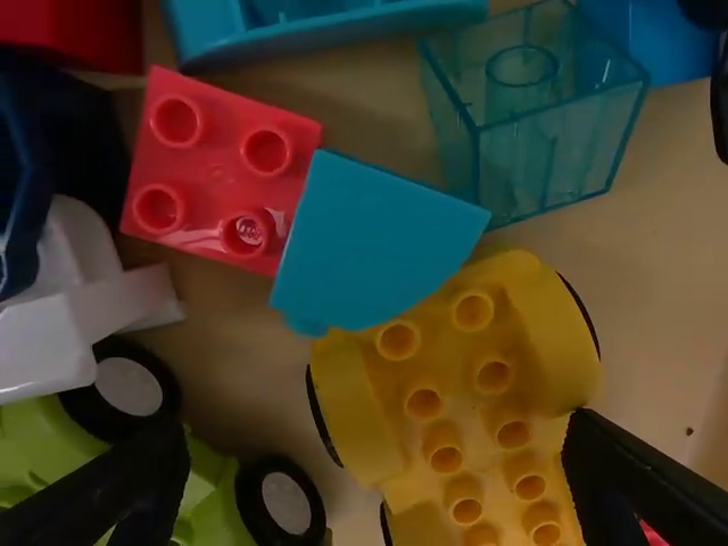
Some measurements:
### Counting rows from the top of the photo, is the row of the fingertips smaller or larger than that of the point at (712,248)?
Larger

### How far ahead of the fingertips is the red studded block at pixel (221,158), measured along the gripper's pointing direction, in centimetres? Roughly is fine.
Roughly 2 cm

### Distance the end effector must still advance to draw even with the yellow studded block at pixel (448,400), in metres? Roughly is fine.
Roughly 0.01 m

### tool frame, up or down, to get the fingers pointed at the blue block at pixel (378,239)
Up

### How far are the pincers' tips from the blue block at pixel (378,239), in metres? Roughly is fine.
Roughly 0.04 m

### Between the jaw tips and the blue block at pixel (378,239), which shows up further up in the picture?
The blue block at pixel (378,239)

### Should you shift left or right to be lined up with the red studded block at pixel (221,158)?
Left

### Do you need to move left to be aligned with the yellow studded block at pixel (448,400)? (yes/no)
No

